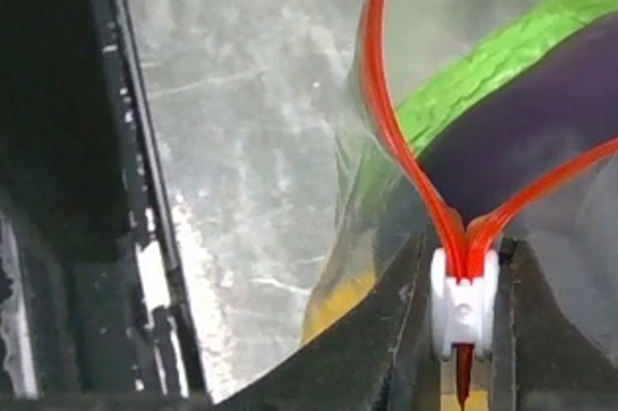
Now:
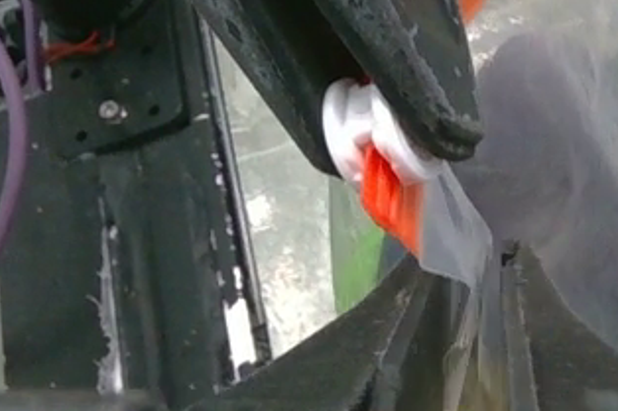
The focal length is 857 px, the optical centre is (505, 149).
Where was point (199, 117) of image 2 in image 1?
[107, 48]
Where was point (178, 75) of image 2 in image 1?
[86, 3]
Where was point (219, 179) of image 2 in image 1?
[128, 116]
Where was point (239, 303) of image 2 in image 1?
[152, 246]
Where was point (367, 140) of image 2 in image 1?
moved
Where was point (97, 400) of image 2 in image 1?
on the gripper
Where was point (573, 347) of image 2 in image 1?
on the gripper
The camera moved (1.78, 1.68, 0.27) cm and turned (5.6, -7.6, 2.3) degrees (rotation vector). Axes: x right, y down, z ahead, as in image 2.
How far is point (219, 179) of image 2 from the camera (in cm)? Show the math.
Match in image 1: (128, 116)
Lens distortion: small
Without the rotation = (128, 116) rotated by (-5.6, 7.6, -2.3) degrees = (257, 212)
Parallax in x = 257 − 219 = 38 px
Pixels from centre = 257 − 505 = -248 px
Depth = (focal length × move right − pixels from centre × move ahead) ÷ parallax = (857 × 1.78 − (-248) × 0.27) ÷ 38 = (1525.46 − (-66.96)) ÷ 38 = 1592.42 ÷ 38 = 41.9 cm
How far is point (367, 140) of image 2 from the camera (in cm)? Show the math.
Match in image 1: it moved, so can't triangulate
Depth by eye ≈ 10.4 cm
